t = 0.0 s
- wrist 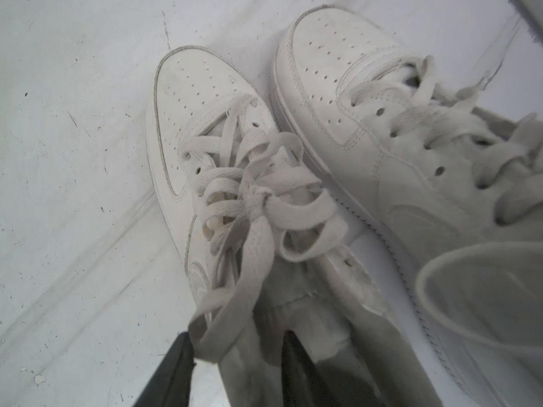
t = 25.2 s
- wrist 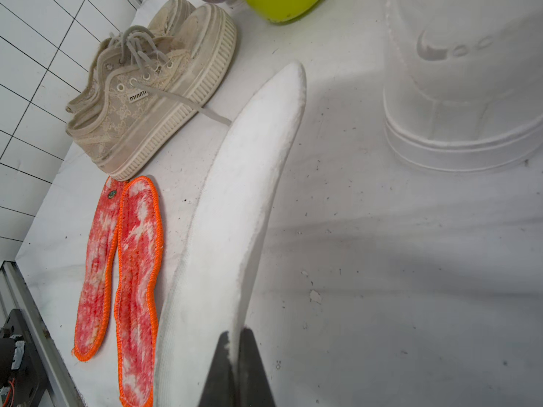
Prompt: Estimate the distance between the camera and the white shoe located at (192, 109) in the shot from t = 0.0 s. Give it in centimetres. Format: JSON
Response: {"estimate_cm": 14.6}

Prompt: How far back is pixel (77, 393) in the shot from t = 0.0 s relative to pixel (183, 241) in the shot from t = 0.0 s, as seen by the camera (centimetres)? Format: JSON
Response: {"estimate_cm": 2.9}

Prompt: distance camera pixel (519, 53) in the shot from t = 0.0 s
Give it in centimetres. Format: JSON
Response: {"estimate_cm": 22.4}

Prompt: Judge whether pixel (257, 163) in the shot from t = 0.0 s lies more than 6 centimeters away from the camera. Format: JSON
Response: {"estimate": true}

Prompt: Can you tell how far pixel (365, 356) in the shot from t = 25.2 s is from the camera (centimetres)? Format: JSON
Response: {"estimate_cm": 14.7}

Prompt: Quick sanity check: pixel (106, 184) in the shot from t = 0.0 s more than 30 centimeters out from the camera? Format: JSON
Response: {"estimate": false}

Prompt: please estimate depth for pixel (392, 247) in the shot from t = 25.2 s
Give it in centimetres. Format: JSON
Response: {"estimate_cm": 15.9}

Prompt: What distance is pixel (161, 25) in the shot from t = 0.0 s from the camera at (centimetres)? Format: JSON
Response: {"estimate_cm": 22.6}

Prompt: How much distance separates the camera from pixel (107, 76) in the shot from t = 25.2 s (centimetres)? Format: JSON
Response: {"estimate_cm": 26.5}

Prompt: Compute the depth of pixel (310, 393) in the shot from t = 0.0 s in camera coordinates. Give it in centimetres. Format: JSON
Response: {"estimate_cm": 6.7}

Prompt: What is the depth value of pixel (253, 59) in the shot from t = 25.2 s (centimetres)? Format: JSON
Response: {"estimate_cm": 29.4}

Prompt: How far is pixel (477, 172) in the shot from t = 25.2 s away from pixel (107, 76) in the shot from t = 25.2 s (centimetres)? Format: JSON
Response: {"estimate_cm": 34.6}

